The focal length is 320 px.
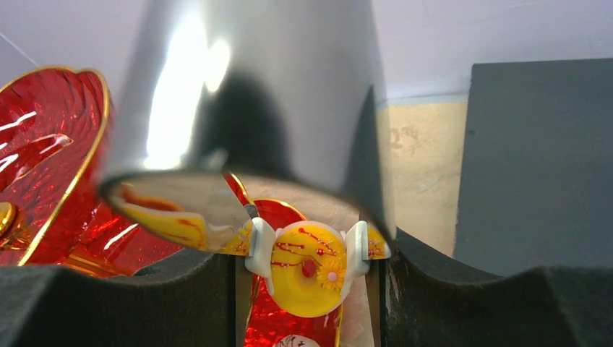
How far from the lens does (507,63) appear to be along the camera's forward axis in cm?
33.1

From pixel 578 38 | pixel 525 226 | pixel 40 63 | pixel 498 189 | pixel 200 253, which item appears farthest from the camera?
pixel 40 63

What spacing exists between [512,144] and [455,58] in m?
0.143

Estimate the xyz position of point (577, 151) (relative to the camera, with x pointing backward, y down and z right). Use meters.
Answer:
(-0.258, -0.023, 0.221)

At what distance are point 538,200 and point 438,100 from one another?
7.20 inches

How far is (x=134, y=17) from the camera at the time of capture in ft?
1.425

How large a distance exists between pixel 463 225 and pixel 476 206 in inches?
0.80

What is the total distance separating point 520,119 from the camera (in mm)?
290

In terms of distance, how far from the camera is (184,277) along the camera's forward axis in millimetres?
75

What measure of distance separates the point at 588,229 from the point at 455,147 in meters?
0.146

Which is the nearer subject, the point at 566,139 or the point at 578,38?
the point at 566,139

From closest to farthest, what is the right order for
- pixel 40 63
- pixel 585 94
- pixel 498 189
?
pixel 498 189 < pixel 585 94 < pixel 40 63

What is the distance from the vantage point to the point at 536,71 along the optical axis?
314mm

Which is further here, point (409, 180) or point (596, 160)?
point (409, 180)

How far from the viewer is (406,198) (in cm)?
32.9

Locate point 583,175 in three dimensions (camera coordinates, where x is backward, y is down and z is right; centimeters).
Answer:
(-24.7, -0.3, 21.6)

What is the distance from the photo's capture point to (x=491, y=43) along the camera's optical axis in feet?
1.128

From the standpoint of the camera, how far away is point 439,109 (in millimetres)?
380

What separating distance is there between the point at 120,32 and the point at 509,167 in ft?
1.761

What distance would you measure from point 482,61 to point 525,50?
42mm

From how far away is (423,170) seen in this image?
13.44 inches

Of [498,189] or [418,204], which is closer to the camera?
[498,189]

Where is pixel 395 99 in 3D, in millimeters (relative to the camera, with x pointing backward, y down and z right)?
(-413, -104, 109)
